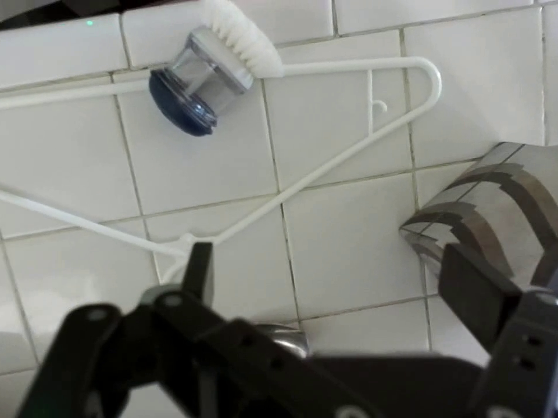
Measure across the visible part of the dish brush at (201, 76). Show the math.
Actual size: about 8.1 cm
Edge pixels: (163, 113), (255, 25)
Apparent size = sqrt((255 - 163)^2 + (113 - 25)^2) = 127 px
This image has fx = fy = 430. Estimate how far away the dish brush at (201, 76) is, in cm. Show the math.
Depth = focal length * actual size / apparent size = 430 * 8.1 / 127 = 27.4 cm
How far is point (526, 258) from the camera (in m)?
0.242
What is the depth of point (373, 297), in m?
0.370
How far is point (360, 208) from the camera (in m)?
0.353
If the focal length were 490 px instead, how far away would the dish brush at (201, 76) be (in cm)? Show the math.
Depth = focal length * actual size / apparent size = 490 * 8.1 / 127 = 31.3 cm
